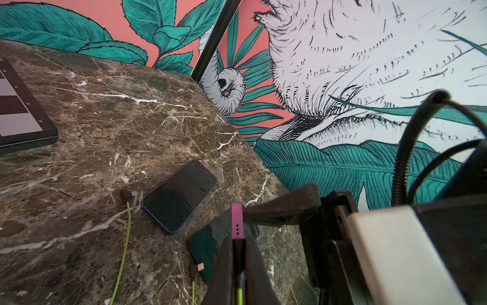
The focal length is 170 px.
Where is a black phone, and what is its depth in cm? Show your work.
Position in the image: (170, 203)
Endpoints: (165, 180), (195, 208)
Size in the image = √((195 − 165)² + (208 − 180)²) = 41 px
True size ≈ 7.1 cm
Distance from the camera = focal length × true size / size in the image = 170 × 7.1 / 41 = 29.4 cm
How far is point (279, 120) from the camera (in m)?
0.598
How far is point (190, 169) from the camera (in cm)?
35.3
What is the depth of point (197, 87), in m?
0.649
